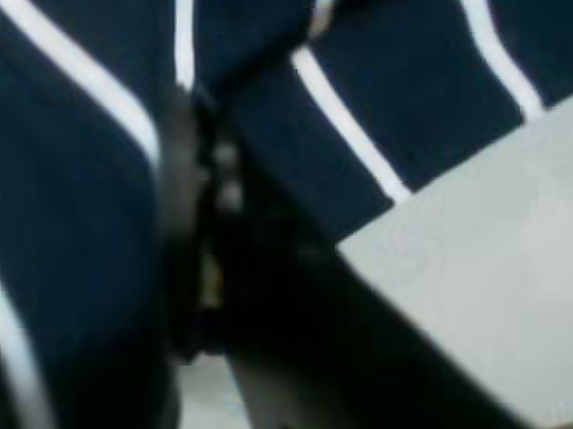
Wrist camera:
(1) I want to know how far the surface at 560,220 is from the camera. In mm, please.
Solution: ~154 millimetres
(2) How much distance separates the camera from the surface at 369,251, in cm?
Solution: ~15.1 centimetres
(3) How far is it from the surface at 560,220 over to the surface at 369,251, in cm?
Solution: ~4.2 centimetres
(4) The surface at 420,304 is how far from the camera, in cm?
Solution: ~15.9 centimetres
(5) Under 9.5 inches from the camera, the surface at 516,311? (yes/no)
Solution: Yes
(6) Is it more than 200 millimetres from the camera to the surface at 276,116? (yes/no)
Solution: No
